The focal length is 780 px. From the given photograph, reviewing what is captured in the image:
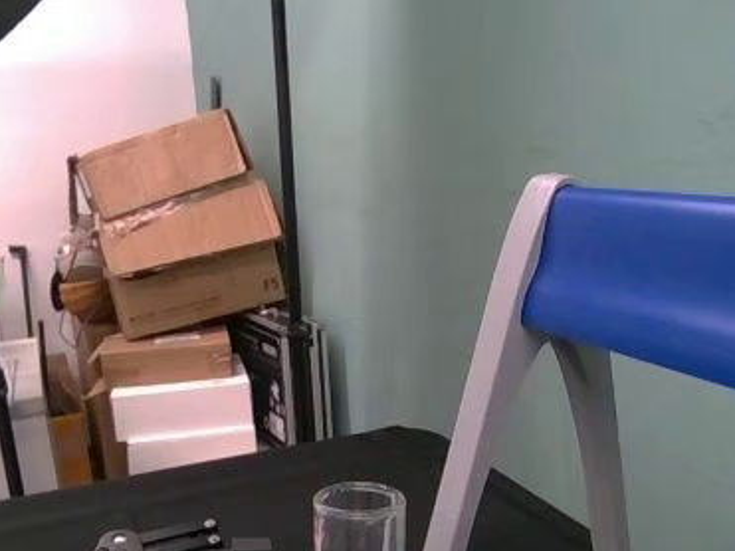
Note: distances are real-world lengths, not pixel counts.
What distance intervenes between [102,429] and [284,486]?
4.129ft

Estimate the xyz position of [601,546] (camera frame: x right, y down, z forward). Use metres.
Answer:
(0.140, 0.162, 0.462)

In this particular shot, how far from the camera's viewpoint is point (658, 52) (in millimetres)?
855

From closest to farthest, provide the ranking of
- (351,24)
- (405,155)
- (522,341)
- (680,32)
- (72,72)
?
(522,341)
(680,32)
(405,155)
(351,24)
(72,72)

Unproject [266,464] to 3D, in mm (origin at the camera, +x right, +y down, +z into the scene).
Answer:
(-96, 181, 726)

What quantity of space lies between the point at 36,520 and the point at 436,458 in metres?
0.363

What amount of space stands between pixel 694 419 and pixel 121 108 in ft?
7.102

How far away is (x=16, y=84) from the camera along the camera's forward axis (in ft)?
7.940

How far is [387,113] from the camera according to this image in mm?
1413

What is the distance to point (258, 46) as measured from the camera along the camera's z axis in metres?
1.996

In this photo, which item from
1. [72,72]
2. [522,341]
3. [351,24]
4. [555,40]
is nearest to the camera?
[522,341]

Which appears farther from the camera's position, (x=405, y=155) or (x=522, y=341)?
(x=405, y=155)

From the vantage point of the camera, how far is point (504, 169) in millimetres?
1118

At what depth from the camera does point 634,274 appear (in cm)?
33.7

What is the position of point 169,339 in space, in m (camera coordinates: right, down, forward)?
(-0.459, 0.150, 1.777)

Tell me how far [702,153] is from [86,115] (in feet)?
7.004

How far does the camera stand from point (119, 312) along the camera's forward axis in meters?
1.769

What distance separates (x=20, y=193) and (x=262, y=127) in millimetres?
940

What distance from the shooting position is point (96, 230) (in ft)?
5.977

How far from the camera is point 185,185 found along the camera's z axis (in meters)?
1.768

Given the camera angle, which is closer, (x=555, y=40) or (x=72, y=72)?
(x=555, y=40)

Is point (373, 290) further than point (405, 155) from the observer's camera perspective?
Yes

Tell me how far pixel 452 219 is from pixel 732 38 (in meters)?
0.534
